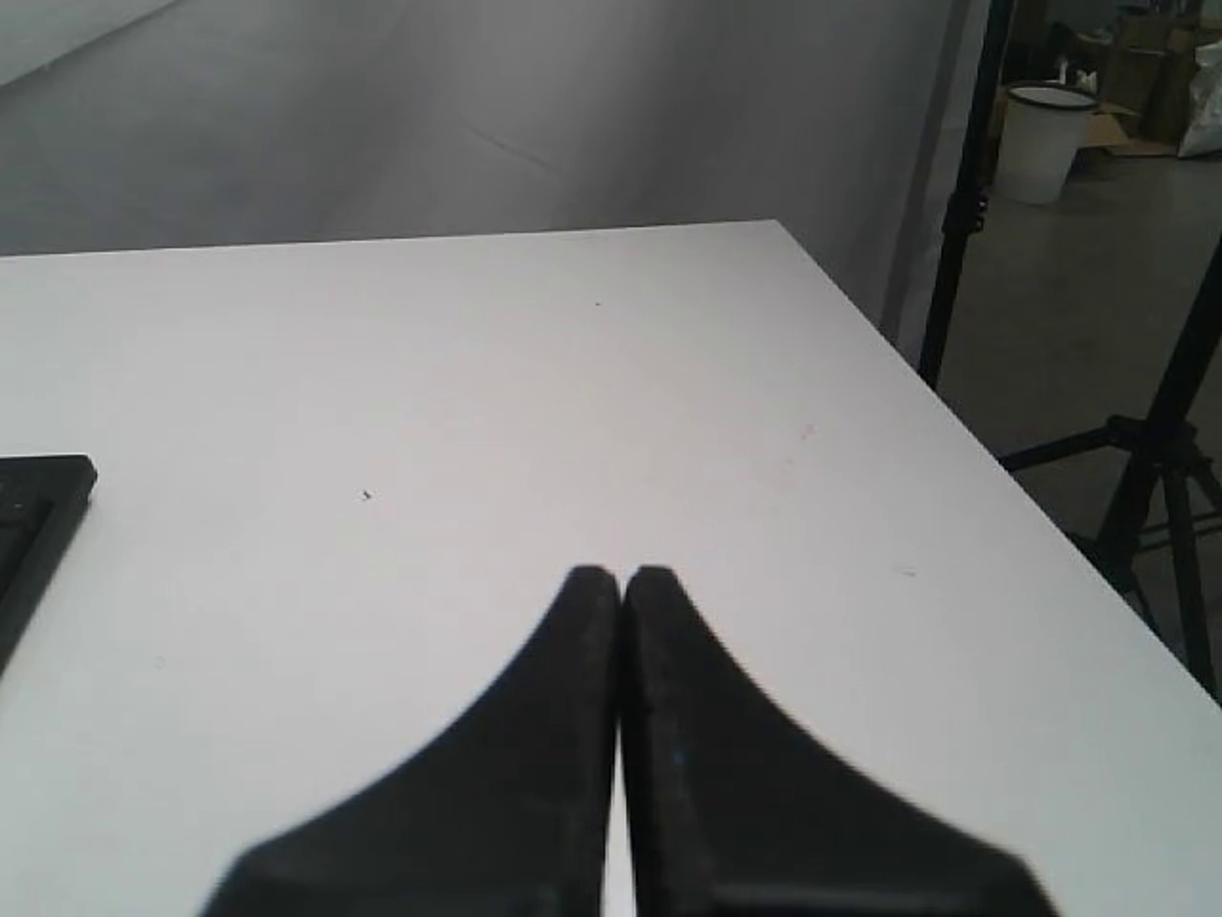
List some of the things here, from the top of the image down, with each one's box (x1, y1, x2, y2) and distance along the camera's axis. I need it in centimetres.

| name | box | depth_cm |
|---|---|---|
| clear plastic bag | [1178, 42, 1222, 159] | 360.0 |
| white trash bin | [995, 82, 1098, 204] | 303.5 |
| black tripod | [1002, 241, 1222, 693] | 102.2 |

